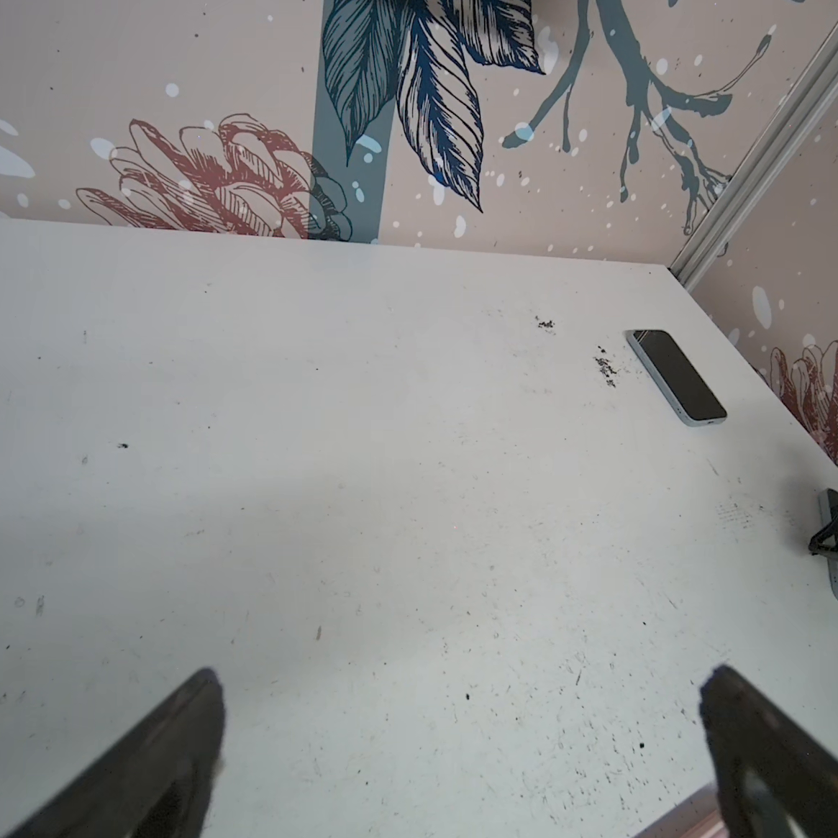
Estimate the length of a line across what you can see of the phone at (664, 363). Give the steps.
Real size ≈ 14.7 cm
Endpoints: (640, 330), (709, 423)
Size in the image = √((709 - 640)² + (423 - 330)²) = 116 px
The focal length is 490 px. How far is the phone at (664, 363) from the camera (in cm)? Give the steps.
Depth = focal length × real size / size in the image = 490 × 14.7 / 116 = 62.1 cm
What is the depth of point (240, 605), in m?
0.314
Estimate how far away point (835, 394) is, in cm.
68.9
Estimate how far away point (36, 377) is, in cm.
36.5
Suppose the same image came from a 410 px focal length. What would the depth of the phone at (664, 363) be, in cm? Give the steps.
Depth = focal length × real size / size in the image = 410 × 14.7 / 116 = 52.0 cm
